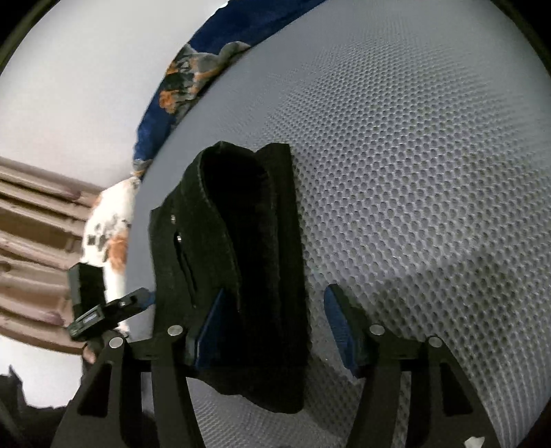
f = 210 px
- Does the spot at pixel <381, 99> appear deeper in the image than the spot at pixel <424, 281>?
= yes
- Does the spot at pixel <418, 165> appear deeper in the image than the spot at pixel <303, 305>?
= no
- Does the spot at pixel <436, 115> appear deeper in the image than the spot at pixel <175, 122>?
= no
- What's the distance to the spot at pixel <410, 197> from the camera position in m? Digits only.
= 0.098
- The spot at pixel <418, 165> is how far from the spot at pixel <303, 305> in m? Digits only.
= 0.110
